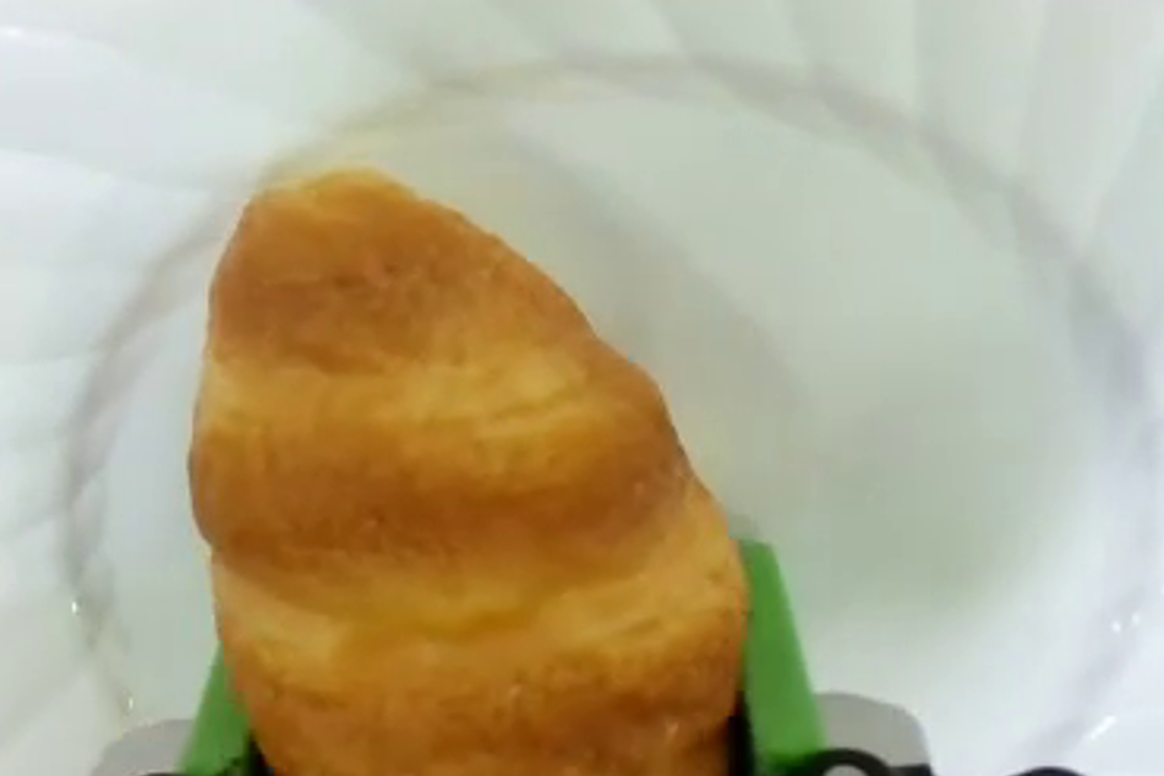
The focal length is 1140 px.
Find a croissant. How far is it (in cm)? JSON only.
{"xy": [452, 458], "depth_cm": 9.9}
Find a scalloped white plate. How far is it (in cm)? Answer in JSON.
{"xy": [1014, 206], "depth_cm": 10.8}
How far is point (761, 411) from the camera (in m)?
0.124
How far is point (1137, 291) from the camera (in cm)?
11.0
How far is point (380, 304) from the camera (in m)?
0.100
